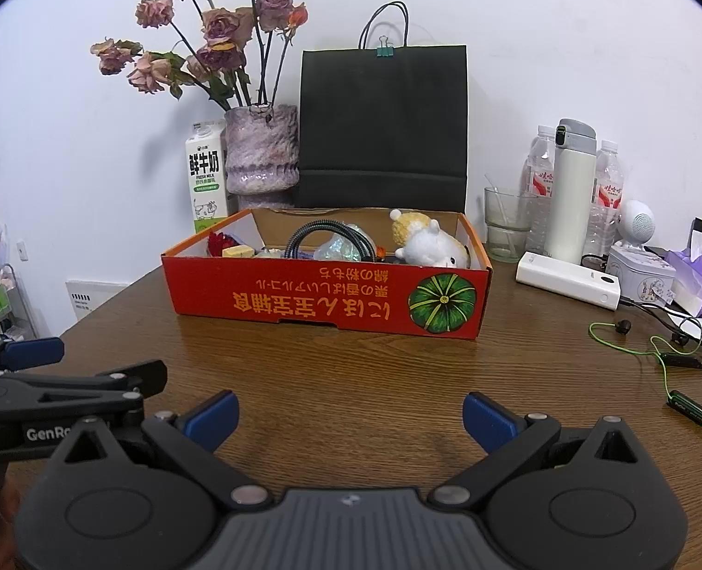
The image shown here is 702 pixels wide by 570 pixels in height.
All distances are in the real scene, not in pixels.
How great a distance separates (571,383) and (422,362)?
13.5 cm

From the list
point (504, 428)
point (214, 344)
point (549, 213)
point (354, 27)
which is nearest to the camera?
point (504, 428)

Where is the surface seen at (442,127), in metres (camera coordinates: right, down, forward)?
(0.129, -0.227, 0.442)

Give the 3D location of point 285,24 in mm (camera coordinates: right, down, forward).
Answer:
(-94, -383, 391)

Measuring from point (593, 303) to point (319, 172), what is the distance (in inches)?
17.17

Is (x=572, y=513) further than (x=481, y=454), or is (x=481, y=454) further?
(x=481, y=454)

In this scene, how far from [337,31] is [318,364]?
1.897ft

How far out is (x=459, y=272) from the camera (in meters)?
0.28

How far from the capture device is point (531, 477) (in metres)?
0.05

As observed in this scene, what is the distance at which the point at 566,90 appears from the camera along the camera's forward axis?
45.6 centimetres

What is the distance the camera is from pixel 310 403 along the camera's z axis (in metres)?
0.24

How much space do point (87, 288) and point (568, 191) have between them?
4.266ft

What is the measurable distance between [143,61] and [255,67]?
22.2 cm

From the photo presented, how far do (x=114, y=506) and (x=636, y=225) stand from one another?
0.71 m

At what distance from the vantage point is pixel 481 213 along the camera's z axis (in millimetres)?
591

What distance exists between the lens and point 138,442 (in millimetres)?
71

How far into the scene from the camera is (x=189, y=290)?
13.35 inches

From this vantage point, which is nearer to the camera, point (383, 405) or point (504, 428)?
point (504, 428)

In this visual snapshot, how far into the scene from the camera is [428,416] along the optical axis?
8.73 inches

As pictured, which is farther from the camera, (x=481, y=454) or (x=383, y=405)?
(x=383, y=405)

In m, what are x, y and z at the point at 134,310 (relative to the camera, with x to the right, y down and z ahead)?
(-0.277, 0.028, 0.377)

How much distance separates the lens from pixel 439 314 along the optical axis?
11.77 inches

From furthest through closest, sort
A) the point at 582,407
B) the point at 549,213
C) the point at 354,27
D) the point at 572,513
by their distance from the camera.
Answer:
the point at 354,27 → the point at 549,213 → the point at 582,407 → the point at 572,513
